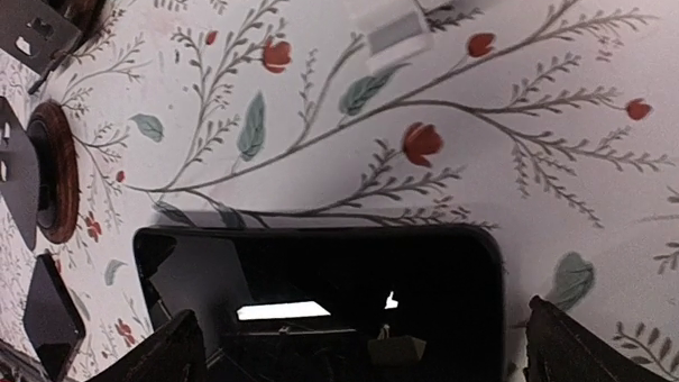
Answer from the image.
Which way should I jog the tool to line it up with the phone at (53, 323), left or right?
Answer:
Left
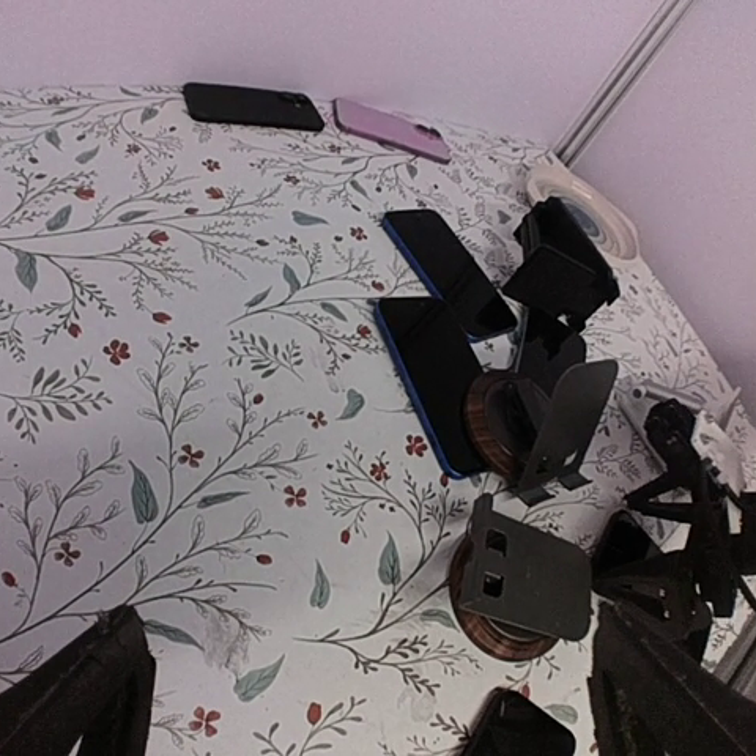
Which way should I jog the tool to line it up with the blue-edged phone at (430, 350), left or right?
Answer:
Right
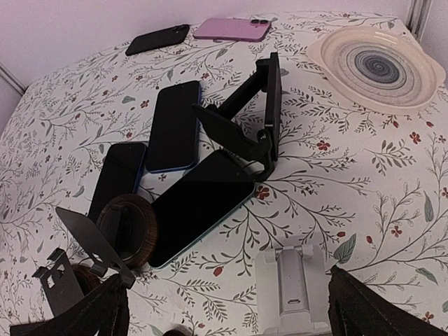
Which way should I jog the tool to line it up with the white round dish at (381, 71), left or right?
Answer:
Right
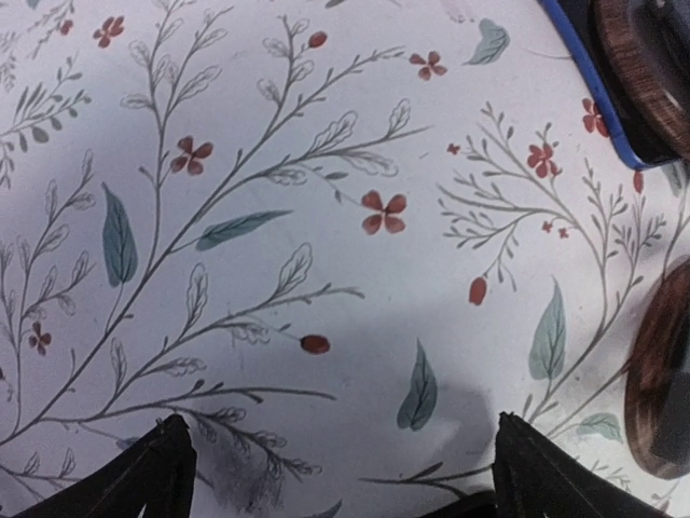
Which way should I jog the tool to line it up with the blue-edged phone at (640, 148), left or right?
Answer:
Right
